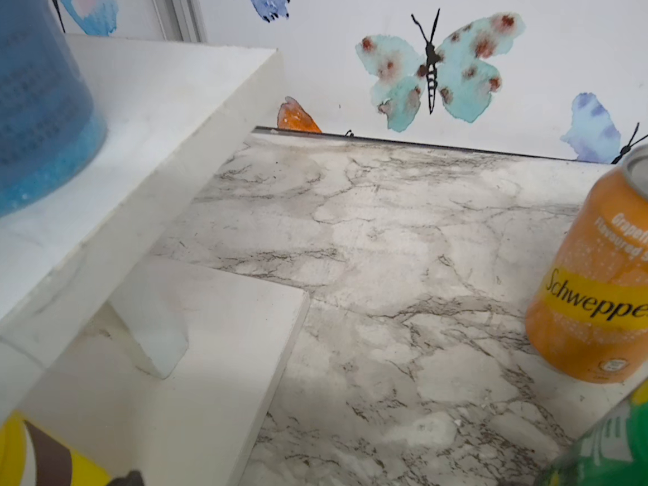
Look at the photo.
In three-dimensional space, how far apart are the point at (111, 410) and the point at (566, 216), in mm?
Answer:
The distance is about 367 millimeters.
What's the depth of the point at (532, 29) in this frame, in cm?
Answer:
It's about 35.7 centimeters away.
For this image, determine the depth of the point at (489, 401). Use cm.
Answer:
Looks like 21.6 centimeters.
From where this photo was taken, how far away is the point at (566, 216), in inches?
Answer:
It's about 12.9 inches away.
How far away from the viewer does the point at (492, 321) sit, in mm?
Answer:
That's 256 millimeters.
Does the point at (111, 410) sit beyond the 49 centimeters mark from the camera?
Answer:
no
